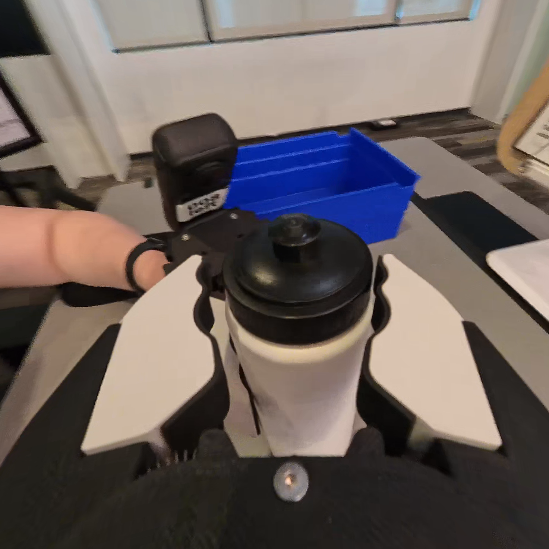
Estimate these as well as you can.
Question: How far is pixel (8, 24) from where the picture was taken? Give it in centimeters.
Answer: 101 centimeters

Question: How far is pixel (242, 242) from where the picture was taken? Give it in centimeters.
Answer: 13 centimeters

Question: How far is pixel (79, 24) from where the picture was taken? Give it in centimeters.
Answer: 214 centimeters

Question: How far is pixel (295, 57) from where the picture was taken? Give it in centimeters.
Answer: 244 centimeters

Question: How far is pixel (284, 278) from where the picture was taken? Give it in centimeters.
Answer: 12 centimeters

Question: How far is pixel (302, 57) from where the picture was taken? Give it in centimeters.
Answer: 244 centimeters

